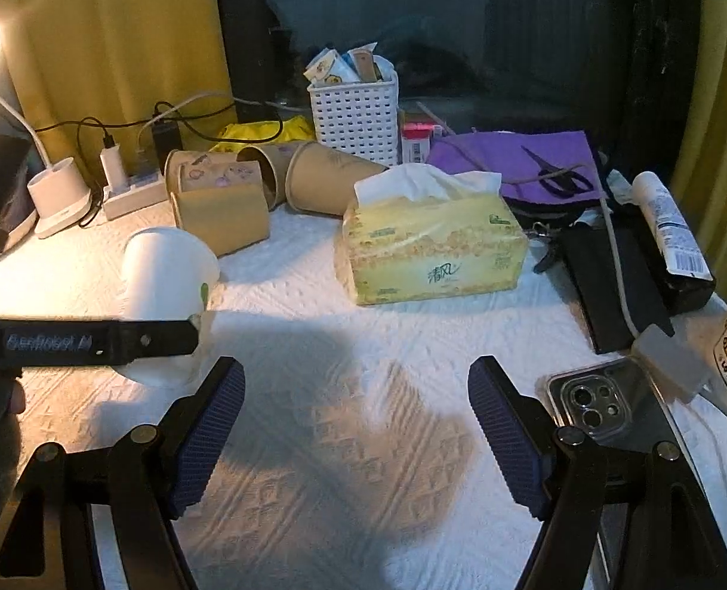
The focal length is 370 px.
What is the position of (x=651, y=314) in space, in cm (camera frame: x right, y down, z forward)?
(20.0, 1.9, 19.7)

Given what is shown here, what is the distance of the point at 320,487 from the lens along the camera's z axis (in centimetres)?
16.2

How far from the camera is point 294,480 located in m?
0.165

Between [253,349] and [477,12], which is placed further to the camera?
[477,12]

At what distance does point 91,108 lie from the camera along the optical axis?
0.363 m

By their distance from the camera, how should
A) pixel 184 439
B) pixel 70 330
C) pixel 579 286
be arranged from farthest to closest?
pixel 579 286 > pixel 70 330 > pixel 184 439

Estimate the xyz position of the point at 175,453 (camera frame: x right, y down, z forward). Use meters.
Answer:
(-0.042, 0.037, 0.070)

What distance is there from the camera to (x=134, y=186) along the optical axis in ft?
1.320

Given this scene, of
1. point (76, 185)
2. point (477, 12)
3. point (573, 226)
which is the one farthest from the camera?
point (477, 12)

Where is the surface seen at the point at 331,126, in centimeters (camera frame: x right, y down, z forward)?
(-3.6, -18.9, 38.3)

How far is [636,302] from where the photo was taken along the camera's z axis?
0.205 metres

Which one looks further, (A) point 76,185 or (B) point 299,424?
(A) point 76,185

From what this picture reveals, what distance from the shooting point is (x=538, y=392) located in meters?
0.190

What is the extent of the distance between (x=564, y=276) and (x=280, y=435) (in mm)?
234

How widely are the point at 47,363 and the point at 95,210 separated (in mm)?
441

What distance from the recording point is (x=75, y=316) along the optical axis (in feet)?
0.841

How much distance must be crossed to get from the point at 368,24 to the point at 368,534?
61.0cm

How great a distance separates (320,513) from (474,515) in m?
0.072

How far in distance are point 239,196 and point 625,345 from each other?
0.317 m

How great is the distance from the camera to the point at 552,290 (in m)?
0.251

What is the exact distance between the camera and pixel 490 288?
9.70 inches

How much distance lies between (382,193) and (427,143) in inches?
7.35

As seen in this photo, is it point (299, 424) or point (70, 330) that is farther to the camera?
point (299, 424)
